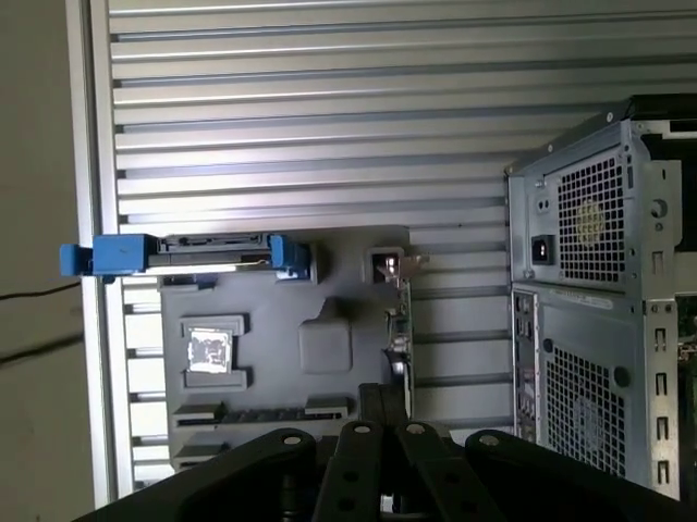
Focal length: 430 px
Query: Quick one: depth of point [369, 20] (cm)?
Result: Approximately 37.2 centimeters.
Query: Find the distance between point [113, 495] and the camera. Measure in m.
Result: 0.384 meters from the camera.
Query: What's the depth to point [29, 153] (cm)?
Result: Roughly 116.5 centimeters from the viewpoint.
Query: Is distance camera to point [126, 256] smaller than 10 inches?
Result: Yes
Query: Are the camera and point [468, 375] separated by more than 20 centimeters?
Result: Yes
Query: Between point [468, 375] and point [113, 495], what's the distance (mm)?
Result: Around 337 millimeters, point to point.
